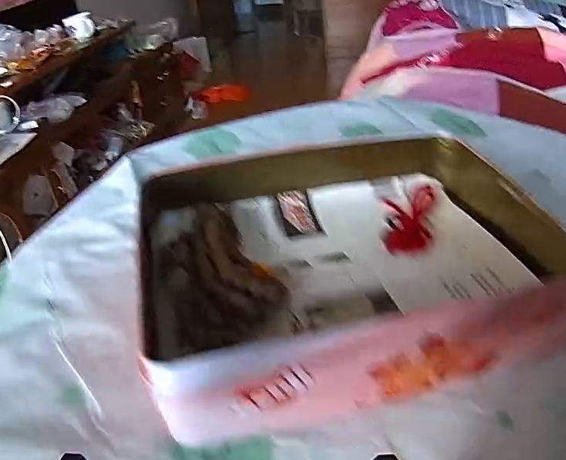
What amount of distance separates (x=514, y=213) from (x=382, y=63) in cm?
86.8

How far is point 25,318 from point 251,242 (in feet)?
0.437

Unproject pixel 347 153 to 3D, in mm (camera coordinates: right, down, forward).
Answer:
(40, -48, 288)

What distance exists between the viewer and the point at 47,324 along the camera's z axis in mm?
218

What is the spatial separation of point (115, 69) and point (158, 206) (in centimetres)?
159.1

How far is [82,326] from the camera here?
0.717 ft

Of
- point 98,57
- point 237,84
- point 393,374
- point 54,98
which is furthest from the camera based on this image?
point 237,84

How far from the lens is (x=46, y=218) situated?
1252 mm

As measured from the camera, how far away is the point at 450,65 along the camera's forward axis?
84.1 cm

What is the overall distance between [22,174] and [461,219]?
116.4 cm

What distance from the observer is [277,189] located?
29.3 centimetres

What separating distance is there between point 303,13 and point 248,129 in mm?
4074

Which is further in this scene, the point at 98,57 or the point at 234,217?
the point at 98,57

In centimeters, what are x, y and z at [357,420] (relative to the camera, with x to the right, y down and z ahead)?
(3.1, 7.3, 17.6)

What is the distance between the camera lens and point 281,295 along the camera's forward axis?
23.5 centimetres

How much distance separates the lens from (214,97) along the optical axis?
2348mm

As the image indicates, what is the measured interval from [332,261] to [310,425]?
0.337ft

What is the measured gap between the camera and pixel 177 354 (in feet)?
0.657

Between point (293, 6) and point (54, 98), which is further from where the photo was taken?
point (293, 6)

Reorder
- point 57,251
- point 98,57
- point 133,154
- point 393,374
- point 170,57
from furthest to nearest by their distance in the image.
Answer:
1. point 170,57
2. point 98,57
3. point 133,154
4. point 57,251
5. point 393,374

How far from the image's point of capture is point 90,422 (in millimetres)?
173

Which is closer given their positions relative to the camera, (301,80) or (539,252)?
(539,252)

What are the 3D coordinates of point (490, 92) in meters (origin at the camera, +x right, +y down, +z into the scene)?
(0.285, -0.201, 0.600)
